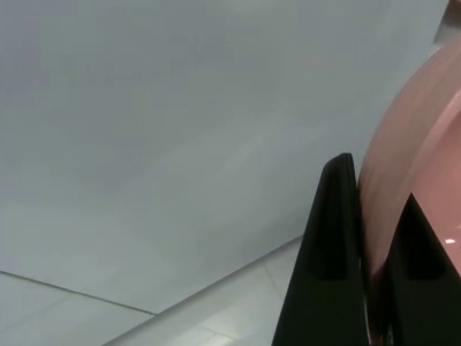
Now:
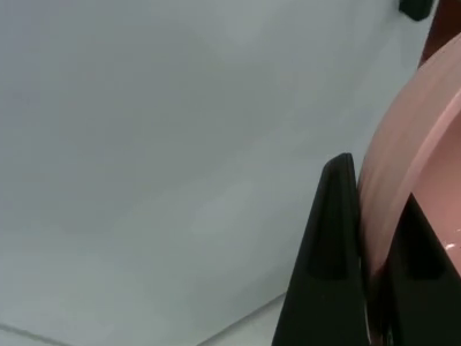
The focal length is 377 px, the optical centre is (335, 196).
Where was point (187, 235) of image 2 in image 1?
[188, 178]
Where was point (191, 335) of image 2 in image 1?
[196, 279]
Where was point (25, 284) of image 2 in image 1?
[7, 227]
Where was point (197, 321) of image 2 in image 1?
[202, 266]
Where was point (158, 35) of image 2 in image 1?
out of view
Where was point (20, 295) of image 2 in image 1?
[2, 239]
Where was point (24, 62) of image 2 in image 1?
out of view
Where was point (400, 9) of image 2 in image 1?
out of view
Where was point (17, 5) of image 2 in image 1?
out of view
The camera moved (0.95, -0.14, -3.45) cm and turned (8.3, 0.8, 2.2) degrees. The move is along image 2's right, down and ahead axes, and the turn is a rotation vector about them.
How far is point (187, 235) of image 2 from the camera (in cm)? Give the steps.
Same point in image 1: (188, 178)
Lens distortion: small
Corrected for the turn = (188, 178) rotated by (-8.3, -0.8, -2.2) degrees = (182, 239)
Shift in x = 182 - 187 = -5 px, too small to triangulate
Depth by eye ≈ 30.4 cm
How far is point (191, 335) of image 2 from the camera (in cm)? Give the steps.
Same point in image 1: (196, 279)
Lens distortion: small
Corrected for the turn = (196, 279) rotated by (-8.3, -0.8, -2.2) degrees = (188, 345)
Shift in y = 345 - 335 = 10 px
Pixels from centre = 345 - 196 = 149 px
Depth = (focal length * move down - pixels from centre * move ahead) / shift = (377 * (-0.14) - 149 * (-3.45)) / 10 = (-52.78 - (-514.05)) / 10 = 461.27 / 10 = 46.1 cm
